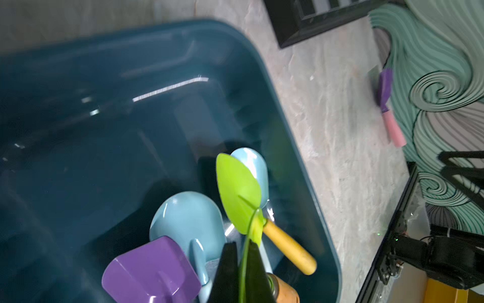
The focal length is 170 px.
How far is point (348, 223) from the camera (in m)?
0.36
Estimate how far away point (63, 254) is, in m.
0.14
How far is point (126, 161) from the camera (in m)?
0.16
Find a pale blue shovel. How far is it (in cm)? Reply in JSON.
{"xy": [187, 219], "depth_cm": 18.6}
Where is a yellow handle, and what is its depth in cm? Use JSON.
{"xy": [291, 248], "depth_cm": 23.0}
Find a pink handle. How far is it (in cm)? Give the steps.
Pixel: (397, 136)
Edges: (385, 112), (402, 146)
Span in pixels = sqrt((402 - 385)**2 + (146 - 112)**2) = 38 px
Physical span ~ 10.0 cm
Distance from the camera = focal length * physical span / span in pixels = 170 * 10.0 / 38 = 44.7 cm
